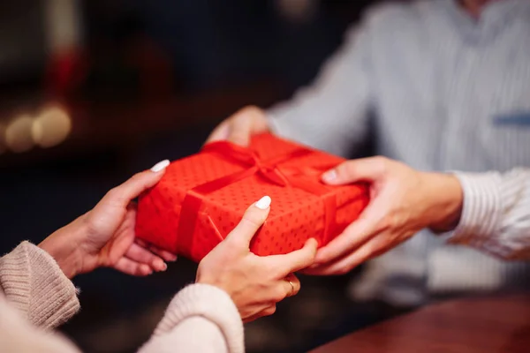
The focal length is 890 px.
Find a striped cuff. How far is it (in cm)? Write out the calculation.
Position in the image: (479, 209)
Opposite edges: (472, 245), (484, 174)
Span in the image = sqrt((484 - 472)**2 + (245 - 174)**2) = 72 px
Actual span ~ 8.0 cm
Depth = focal length * actual span / span in the image = 890 * 8.0 / 72 = 98.9 cm
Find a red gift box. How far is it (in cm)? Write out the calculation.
Position in the image: (238, 185)
Opposite edges: (138, 208), (366, 187)
Span in the image = sqrt((366 - 138)**2 + (208 - 187)**2) = 229 px
Actual span ~ 22.6 cm
Depth = focal length * actual span / span in the image = 890 * 22.6 / 229 = 87.8 cm
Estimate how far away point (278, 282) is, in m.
0.82
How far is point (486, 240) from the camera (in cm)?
101.0
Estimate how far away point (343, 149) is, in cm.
140.2
